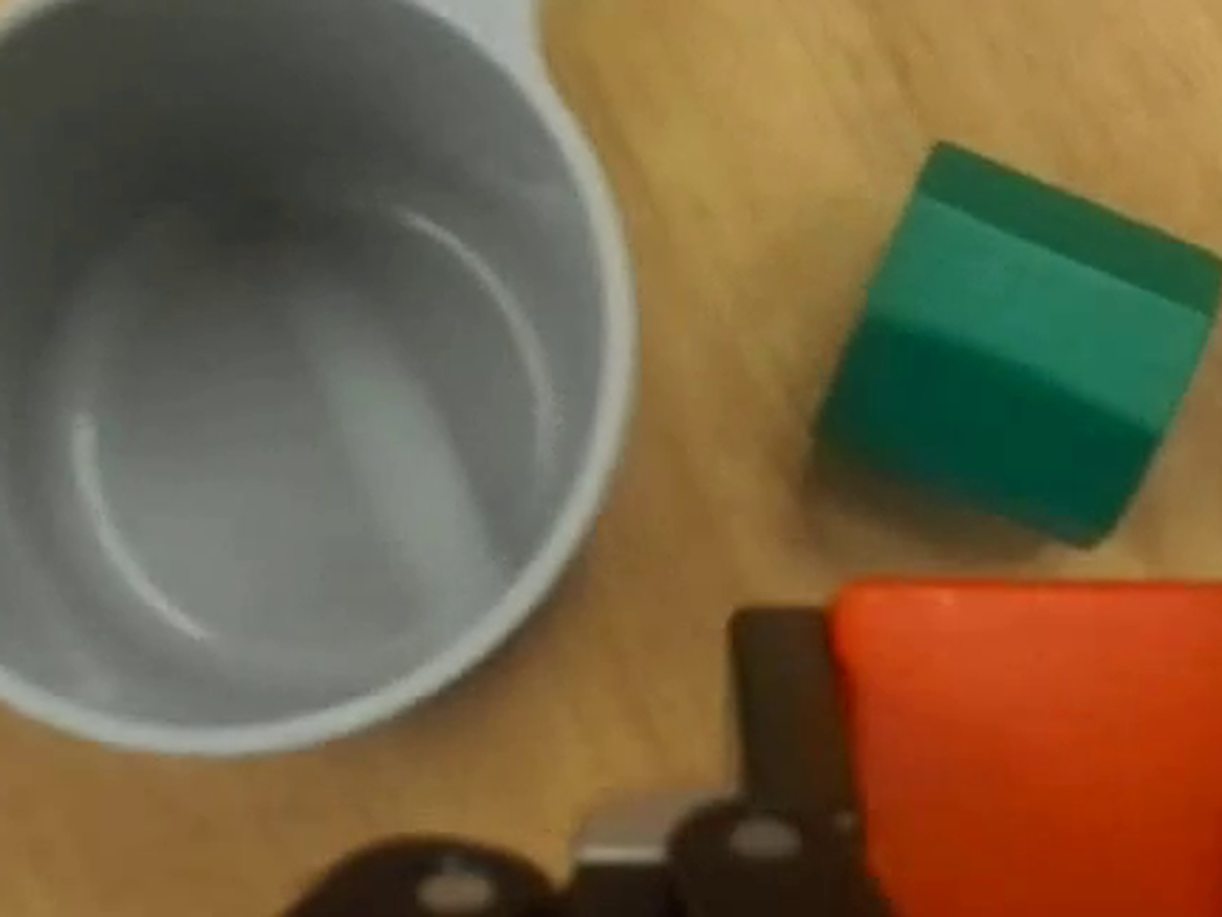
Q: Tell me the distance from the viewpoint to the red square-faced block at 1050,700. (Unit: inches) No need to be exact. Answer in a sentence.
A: The red square-faced block at 1050,700 has a depth from the camera of 6 inches.
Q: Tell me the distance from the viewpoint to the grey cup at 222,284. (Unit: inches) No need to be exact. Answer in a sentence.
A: The grey cup at 222,284 has a depth from the camera of 11 inches.
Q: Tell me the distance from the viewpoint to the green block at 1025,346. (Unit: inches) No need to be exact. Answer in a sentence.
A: The green block at 1025,346 has a depth from the camera of 9 inches.
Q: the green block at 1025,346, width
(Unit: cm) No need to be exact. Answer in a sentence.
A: The true width of the green block at 1025,346 is 4 centimeters.
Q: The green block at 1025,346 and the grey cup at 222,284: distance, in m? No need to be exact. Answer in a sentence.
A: The distance of the green block at 1025,346 from the grey cup at 222,284 is about 0.11 meters.
